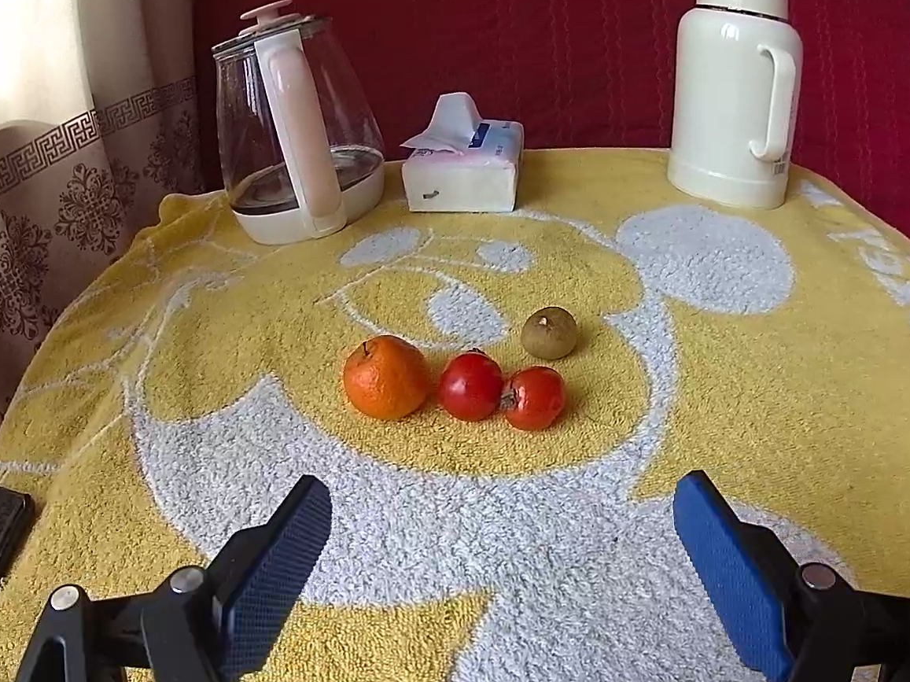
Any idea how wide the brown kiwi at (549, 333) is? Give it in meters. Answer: 0.029 m.
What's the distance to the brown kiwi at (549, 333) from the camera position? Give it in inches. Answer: 9.0 in.
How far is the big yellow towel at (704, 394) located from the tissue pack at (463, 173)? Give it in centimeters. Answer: 25.7 cm.
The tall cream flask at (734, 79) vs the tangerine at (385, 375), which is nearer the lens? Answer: The tangerine.
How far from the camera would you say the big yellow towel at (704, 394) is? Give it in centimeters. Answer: 21.4 cm.
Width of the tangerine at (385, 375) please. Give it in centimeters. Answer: 3.8 cm.
